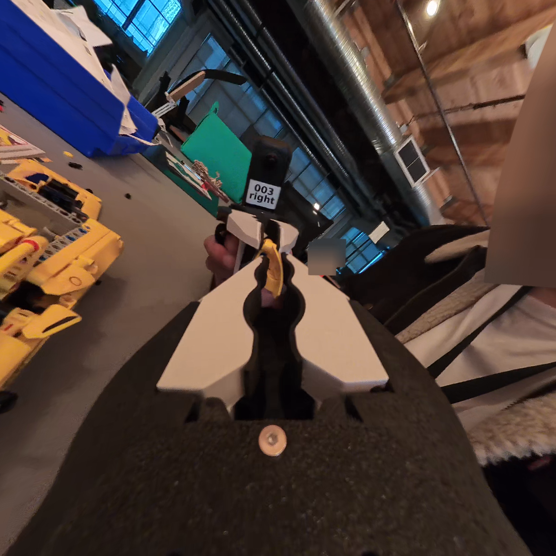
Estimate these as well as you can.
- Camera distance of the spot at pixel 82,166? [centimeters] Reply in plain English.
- The range from the camera to the spot at pixel 82,166 is 32.3 cm.
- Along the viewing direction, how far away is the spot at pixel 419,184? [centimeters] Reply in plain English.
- The estimated depth of the spot at pixel 419,184 from the camera is 372.3 cm.
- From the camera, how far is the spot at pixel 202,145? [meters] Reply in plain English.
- From where the picture was taken, the spot at pixel 202,145 is about 1.212 m away.
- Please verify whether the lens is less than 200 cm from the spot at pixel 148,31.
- No.
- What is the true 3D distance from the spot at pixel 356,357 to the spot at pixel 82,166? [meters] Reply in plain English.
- As the crow flies, the spot at pixel 356,357 to the spot at pixel 82,166 is 0.426 m.
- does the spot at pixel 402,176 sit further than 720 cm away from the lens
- No.
